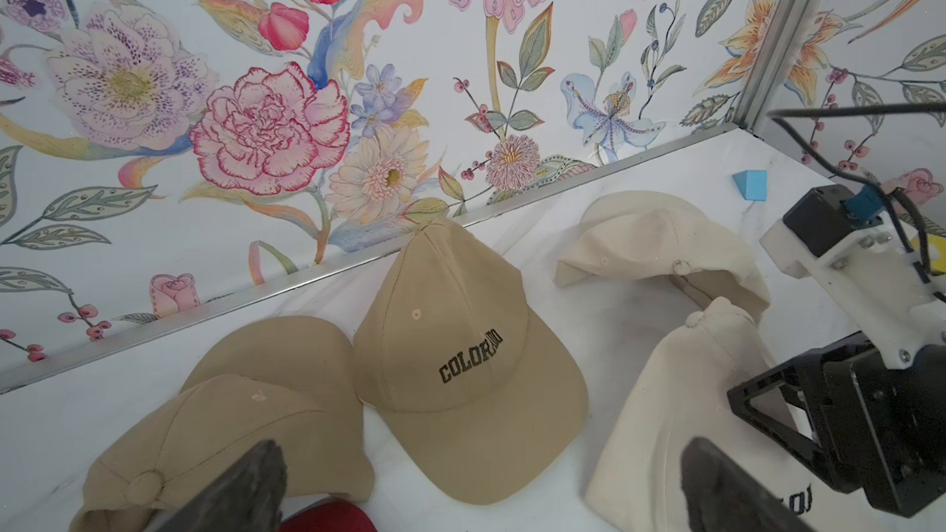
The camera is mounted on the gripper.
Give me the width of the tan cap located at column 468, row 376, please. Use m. about 0.198 metres
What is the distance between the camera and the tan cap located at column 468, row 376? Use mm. about 348 millimetres
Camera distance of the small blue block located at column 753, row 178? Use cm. about 56.5 centimetres
